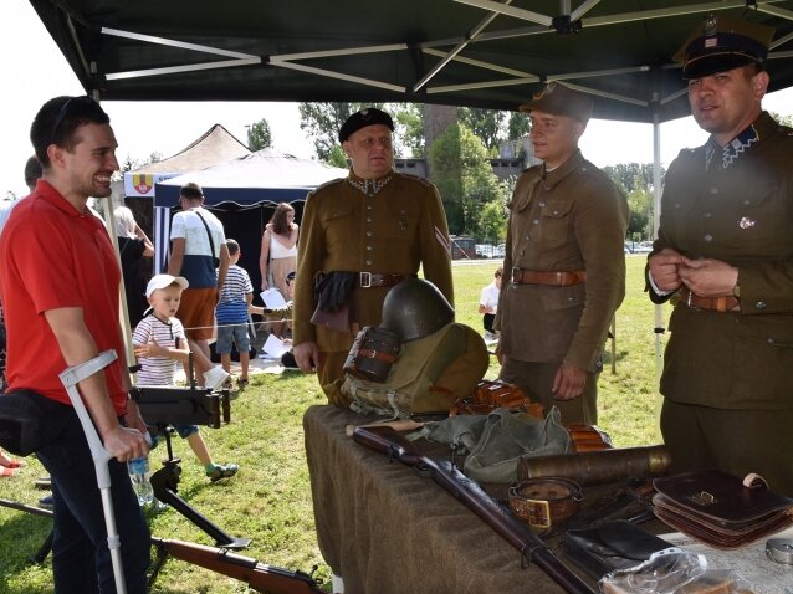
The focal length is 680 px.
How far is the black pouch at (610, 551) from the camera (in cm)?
152.2
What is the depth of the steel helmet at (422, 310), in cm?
277.7
